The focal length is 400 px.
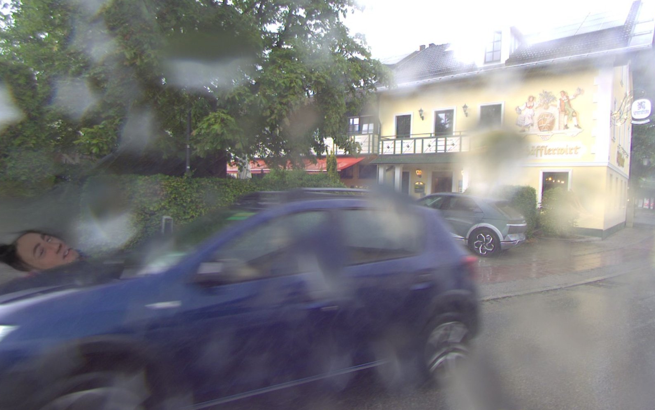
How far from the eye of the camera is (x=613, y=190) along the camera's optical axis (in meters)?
19.2

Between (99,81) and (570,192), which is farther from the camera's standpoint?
(570,192)

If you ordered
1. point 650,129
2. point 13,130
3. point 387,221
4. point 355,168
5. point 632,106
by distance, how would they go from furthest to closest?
1. point 650,129
2. point 355,168
3. point 632,106
4. point 13,130
5. point 387,221

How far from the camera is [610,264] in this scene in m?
9.94

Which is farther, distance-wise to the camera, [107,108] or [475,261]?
[107,108]

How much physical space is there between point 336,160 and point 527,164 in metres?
9.68

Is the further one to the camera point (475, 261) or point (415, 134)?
point (415, 134)

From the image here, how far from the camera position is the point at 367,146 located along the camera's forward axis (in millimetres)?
21898

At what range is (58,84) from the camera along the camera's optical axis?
7618mm

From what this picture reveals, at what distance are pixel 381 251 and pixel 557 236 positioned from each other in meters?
13.9

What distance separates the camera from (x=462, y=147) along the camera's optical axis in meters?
17.8

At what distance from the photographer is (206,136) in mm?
7988

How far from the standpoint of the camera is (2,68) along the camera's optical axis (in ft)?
22.0

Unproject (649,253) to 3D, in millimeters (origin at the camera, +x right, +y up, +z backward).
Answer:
(9744, -1407, -11970)

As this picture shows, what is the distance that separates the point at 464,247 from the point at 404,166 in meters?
17.8

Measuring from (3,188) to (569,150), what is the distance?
18.0 m

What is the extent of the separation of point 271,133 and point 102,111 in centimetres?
486

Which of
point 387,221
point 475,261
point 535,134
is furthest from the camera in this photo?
point 535,134

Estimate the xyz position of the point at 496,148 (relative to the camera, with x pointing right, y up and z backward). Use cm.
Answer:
(746, 238, -1767)

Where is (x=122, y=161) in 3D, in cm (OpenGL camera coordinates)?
(-547, 110, -1096)

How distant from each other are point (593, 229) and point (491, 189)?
18.7 ft

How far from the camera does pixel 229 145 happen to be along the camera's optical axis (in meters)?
9.02

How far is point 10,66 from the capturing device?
22.4 ft
